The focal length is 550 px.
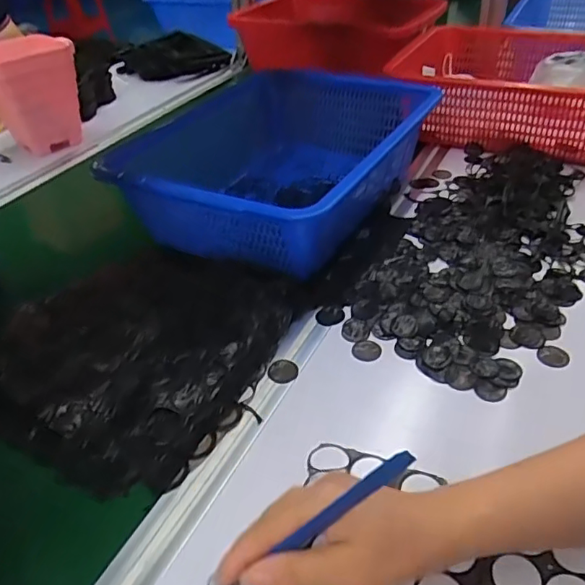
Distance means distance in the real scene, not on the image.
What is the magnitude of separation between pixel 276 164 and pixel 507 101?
1.233 ft

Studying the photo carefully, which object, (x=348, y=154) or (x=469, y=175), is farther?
(x=348, y=154)

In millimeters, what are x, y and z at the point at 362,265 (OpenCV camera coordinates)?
(81, -31, 628)

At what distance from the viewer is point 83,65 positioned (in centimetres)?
104.5

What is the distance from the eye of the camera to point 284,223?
527 millimetres

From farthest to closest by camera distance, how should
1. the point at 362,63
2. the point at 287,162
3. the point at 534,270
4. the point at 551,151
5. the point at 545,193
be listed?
the point at 362,63, the point at 287,162, the point at 551,151, the point at 545,193, the point at 534,270

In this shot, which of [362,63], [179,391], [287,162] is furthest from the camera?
[362,63]

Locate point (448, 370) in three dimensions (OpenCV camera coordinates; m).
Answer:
(0.142, 0.070, 0.495)

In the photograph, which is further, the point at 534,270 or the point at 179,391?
the point at 534,270

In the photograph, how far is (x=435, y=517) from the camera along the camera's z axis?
1.011 feet

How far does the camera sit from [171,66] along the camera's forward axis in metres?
1.133

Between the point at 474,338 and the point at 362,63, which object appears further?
the point at 362,63

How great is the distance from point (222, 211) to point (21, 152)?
0.552 m

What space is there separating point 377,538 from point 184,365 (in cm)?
27.1

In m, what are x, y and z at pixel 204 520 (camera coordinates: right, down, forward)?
(-0.063, 0.164, 0.398)

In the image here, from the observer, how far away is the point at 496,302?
56.4 centimetres

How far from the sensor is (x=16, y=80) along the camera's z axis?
2.699ft

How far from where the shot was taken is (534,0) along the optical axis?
3.953 feet

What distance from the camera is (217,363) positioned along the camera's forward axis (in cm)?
52.2

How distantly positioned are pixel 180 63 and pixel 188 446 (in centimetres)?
92.9

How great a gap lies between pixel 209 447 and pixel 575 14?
130.6 cm

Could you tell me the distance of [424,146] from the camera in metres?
0.859

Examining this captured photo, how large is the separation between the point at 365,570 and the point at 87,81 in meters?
1.029
